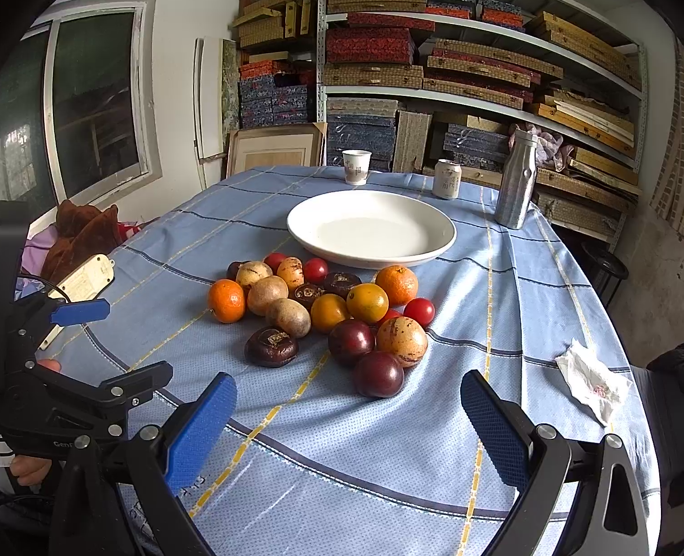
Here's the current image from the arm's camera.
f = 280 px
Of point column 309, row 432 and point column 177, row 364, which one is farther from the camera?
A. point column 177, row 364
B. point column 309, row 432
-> A
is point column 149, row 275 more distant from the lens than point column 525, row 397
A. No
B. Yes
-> B
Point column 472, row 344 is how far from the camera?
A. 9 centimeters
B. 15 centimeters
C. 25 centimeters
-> C
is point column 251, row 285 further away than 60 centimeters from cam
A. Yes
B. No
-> B
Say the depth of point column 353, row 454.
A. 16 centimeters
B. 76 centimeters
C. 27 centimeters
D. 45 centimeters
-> A
